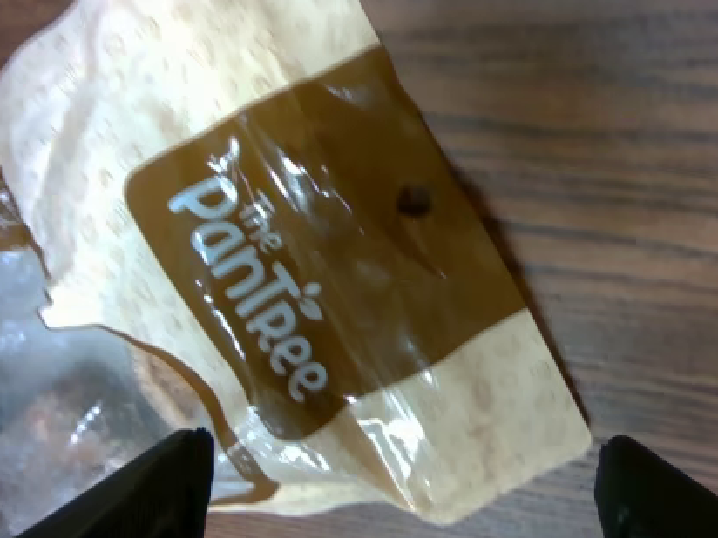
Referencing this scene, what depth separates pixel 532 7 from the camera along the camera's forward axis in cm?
11.3

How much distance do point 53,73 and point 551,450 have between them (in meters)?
0.150

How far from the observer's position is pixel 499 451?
14.1cm

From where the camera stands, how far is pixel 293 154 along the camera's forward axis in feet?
0.398

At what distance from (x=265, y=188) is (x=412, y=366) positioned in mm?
52

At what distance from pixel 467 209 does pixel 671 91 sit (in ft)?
0.162

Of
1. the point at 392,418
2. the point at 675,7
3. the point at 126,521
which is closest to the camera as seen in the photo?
the point at 126,521

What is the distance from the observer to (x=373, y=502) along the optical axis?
16.8 cm

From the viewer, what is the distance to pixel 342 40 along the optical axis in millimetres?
123

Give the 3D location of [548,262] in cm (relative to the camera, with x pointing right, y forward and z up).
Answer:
(4.5, 13.0, 0.2)

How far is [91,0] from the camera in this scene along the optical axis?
4.83 inches

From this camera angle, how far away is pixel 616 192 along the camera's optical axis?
0.120 m

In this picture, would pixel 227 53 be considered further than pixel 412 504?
No

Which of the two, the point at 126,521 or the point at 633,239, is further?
the point at 633,239

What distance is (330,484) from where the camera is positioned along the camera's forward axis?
0.468 feet

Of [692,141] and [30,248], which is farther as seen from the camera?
[30,248]

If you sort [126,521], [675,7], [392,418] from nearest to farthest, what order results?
[126,521]
[675,7]
[392,418]

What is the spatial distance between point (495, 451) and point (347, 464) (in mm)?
37

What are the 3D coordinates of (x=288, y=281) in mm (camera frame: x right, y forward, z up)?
(-15, 126, -3)

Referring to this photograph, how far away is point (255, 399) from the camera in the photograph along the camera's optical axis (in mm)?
130

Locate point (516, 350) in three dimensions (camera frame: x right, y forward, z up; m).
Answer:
(0.038, 0.133, -0.020)

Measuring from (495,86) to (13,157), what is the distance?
0.118 m

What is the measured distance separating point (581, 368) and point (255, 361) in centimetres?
7.8
